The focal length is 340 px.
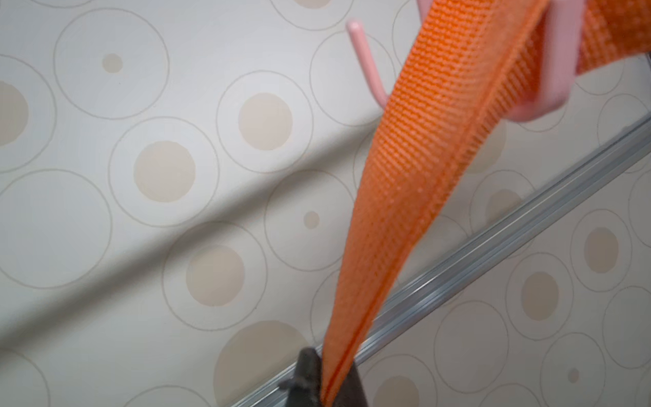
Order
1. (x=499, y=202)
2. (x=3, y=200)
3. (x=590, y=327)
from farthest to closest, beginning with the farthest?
(x=590, y=327)
(x=499, y=202)
(x=3, y=200)

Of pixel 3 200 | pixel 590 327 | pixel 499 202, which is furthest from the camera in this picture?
pixel 590 327

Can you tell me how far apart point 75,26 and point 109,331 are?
277 mm

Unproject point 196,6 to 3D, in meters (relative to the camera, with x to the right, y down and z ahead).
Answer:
(-0.135, -0.193, 0.340)

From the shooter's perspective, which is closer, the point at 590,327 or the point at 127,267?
the point at 127,267

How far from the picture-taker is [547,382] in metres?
0.463

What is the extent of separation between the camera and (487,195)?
0.429m

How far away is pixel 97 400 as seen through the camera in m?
0.343

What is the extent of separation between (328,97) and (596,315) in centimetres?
44.7

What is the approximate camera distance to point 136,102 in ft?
1.095

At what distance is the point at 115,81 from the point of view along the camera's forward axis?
0.328m

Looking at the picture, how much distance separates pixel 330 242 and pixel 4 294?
30.7 cm

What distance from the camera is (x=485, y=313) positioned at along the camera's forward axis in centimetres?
43.8

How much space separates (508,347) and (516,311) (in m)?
0.043

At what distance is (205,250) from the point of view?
35.7 cm

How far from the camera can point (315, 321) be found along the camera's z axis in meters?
0.388

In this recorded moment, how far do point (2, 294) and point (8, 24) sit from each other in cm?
23.3

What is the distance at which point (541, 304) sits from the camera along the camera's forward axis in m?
0.455

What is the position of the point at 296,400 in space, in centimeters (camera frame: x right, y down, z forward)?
(-0.6, 3.8, 7.6)

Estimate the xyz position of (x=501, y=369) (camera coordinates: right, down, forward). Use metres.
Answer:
(0.217, 0.189, 0.447)

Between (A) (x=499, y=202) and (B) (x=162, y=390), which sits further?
(A) (x=499, y=202)

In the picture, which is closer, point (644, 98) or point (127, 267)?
point (127, 267)

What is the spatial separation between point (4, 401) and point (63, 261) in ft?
0.404
